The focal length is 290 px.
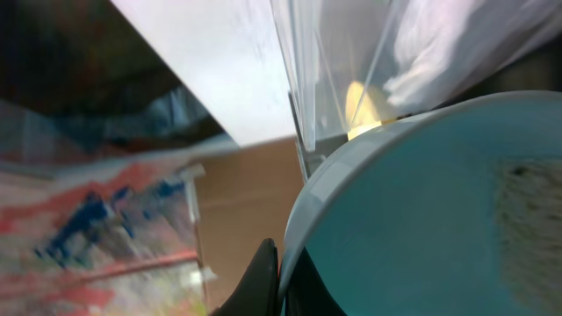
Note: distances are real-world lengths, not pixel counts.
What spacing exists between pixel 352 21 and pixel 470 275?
0.647 ft

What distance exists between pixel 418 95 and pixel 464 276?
0.119 metres

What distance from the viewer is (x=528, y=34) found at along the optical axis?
11.8 centimetres

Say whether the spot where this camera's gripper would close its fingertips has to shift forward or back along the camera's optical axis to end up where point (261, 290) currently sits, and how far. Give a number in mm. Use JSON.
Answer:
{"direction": "back", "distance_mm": 28}

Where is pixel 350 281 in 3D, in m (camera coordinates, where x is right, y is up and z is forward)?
(0.032, -0.055, 0.125)

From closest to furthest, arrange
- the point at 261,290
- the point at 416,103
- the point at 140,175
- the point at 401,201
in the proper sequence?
the point at 261,290 < the point at 401,201 < the point at 416,103 < the point at 140,175

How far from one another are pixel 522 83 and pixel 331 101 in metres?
0.126

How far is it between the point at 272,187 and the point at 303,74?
3.259 ft

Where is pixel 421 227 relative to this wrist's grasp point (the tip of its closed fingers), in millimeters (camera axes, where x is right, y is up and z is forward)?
(63, 4, 29)

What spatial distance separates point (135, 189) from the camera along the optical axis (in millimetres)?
1285

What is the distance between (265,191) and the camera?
1.210m

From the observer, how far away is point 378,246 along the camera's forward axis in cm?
12.4

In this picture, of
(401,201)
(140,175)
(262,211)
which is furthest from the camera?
(140,175)

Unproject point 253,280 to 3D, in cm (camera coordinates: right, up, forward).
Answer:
(-0.6, -3.1, 7.0)

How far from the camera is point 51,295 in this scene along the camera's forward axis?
1.216 m

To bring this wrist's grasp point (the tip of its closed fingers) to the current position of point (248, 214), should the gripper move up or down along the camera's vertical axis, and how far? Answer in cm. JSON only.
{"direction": "down", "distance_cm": 20.9}

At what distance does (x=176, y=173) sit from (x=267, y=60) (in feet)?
2.595

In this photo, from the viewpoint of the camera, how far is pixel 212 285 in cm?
116.2

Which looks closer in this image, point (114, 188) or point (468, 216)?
point (468, 216)

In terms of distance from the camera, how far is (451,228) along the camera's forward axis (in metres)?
0.125

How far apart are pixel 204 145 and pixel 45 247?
851 millimetres

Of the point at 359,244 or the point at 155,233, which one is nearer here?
the point at 359,244

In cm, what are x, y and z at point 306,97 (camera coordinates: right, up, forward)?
(2.2, 4.8, 23.2)

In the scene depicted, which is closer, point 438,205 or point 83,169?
point 438,205

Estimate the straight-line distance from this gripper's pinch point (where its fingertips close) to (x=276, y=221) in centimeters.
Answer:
110.5

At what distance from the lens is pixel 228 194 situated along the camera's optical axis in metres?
1.233

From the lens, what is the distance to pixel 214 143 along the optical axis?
1.273 metres
